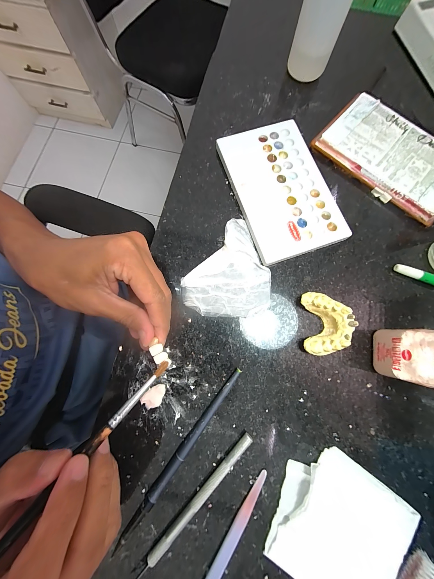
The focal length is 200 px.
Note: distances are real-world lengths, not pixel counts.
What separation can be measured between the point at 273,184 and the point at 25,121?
1742 millimetres

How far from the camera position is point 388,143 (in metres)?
0.221

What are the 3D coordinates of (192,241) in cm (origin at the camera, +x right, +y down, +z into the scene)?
(-2.5, -5.1, 21.5)

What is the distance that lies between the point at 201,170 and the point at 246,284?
14.3cm

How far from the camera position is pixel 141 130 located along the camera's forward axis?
3.665 ft

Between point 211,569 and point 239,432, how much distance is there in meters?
0.097

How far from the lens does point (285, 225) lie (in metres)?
0.207

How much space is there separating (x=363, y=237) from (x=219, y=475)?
0.865 feet

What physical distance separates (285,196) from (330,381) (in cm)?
18.7

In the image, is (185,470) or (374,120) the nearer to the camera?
(185,470)

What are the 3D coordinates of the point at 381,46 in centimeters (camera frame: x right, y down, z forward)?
(22.0, -32.5, 27.1)

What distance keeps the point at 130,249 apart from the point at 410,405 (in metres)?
0.273

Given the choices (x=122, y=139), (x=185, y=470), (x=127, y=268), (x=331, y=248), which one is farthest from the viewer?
(x=122, y=139)

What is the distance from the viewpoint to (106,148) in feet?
4.061

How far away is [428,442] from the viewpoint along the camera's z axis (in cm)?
17.5

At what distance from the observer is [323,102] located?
0.821ft

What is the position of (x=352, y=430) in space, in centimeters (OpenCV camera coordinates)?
(11.9, 12.4, 17.8)

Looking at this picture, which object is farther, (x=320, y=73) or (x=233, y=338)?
(x=320, y=73)

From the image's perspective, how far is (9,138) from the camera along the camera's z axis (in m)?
1.229

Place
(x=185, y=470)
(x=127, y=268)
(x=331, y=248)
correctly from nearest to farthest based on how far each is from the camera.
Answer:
(x=127, y=268) < (x=185, y=470) < (x=331, y=248)

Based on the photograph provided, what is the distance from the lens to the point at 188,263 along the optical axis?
8.24 inches

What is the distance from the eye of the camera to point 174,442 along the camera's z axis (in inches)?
6.93

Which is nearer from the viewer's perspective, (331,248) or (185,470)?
(185,470)
